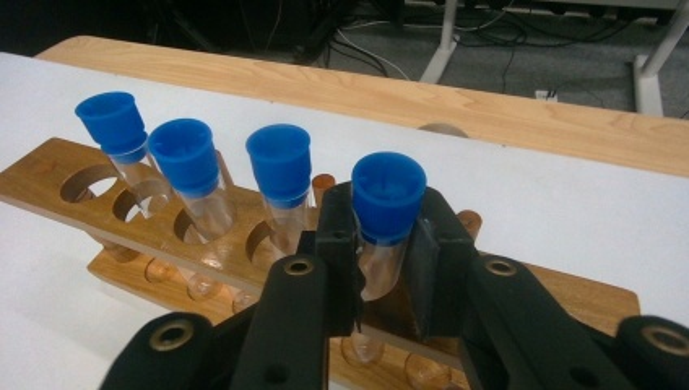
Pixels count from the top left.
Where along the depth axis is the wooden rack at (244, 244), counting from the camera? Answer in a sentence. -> The wooden rack at (244, 244) has a depth from the camera of 12 centimeters.
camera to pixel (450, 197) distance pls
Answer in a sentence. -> The camera is separated from pixel (450, 197) by 23 centimeters.
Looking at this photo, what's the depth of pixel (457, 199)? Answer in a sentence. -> From the viewpoint of this photo, pixel (457, 199) is 23 centimeters away.
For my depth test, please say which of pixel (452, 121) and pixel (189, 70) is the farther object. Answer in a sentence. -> Measured from the camera, the farther of pixel (452, 121) and pixel (189, 70) is pixel (189, 70).
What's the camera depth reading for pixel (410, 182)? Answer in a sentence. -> From the lens, pixel (410, 182) is about 7 centimeters away.
